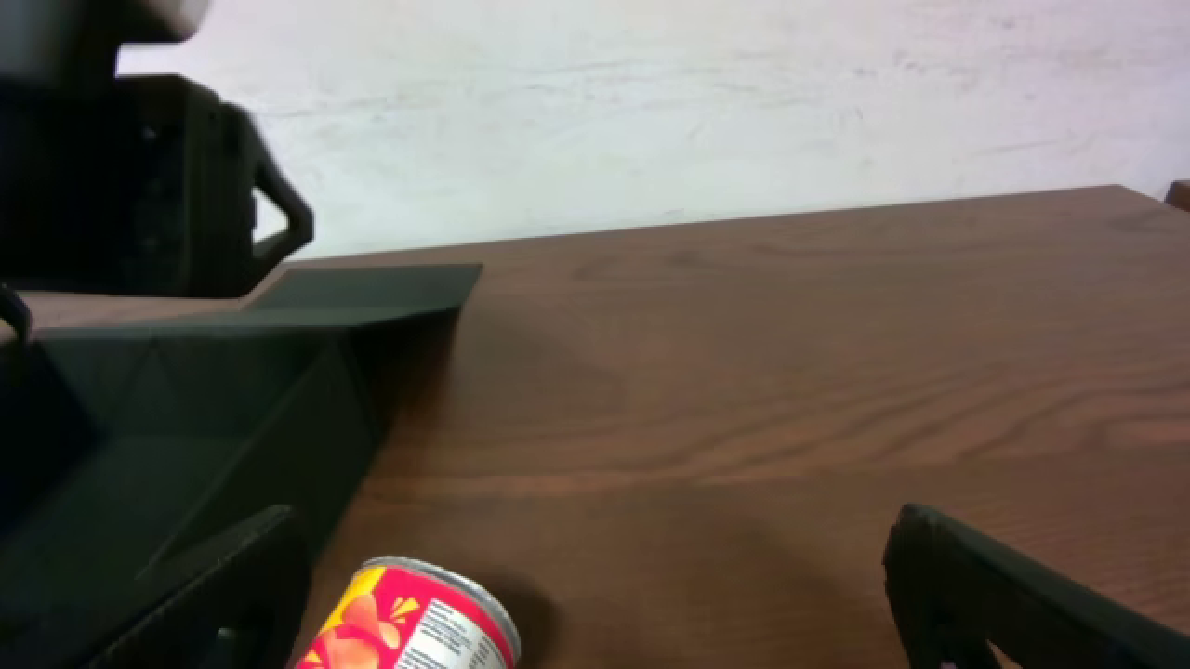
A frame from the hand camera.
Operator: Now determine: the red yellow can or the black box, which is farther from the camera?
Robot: the black box
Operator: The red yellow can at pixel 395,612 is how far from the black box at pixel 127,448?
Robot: about 30 cm
